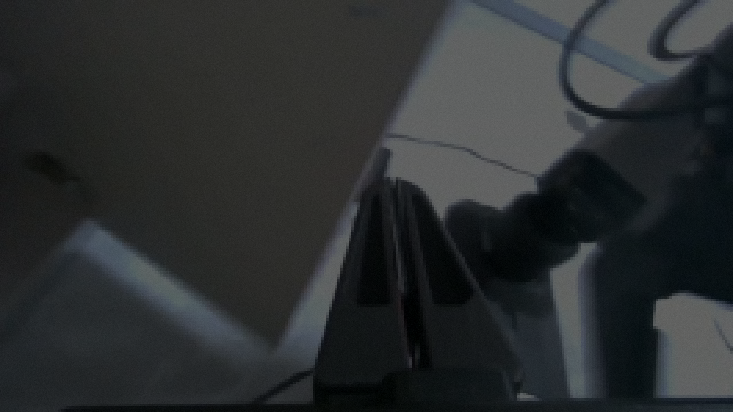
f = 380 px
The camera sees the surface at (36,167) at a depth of 55.1 centimetres.
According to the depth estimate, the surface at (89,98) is 42.4 centimetres from the camera.
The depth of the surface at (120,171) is 51.5 centimetres.
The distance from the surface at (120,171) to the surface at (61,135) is 7.9 centimetres.
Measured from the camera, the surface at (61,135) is 48.5 centimetres away.
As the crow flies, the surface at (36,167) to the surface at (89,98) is 22.5 centimetres.
